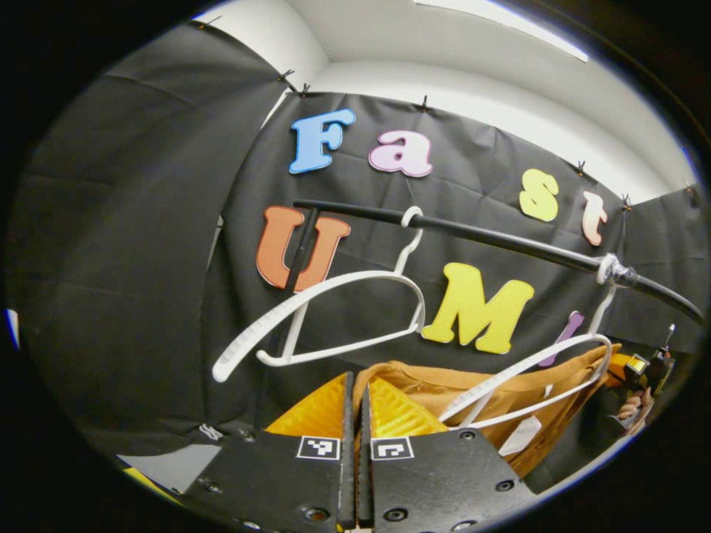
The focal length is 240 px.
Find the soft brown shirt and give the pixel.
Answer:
(470, 380)

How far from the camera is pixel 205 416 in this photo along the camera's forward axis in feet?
2.30

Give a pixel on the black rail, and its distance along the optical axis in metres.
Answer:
(479, 235), 0.218 metres

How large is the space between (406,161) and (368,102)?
0.42 metres

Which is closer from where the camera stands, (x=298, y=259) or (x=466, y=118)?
(x=298, y=259)

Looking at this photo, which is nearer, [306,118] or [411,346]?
[411,346]

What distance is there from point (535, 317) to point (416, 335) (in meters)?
0.44

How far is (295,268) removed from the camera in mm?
370

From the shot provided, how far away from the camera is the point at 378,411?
94mm

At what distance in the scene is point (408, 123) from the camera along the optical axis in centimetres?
78.4

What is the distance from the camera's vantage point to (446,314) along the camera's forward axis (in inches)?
27.44

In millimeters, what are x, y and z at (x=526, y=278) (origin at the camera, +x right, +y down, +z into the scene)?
(576, 44, 654)

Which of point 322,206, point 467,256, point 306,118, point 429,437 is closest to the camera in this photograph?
point 429,437

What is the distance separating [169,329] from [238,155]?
752 mm

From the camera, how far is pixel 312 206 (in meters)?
0.37

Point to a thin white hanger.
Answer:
(538,380)

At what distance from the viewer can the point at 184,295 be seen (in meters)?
0.66

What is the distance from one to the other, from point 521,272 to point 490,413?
2.216 ft

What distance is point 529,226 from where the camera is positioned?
2.203ft

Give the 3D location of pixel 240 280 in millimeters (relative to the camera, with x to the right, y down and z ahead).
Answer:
(-411, 53, 783)
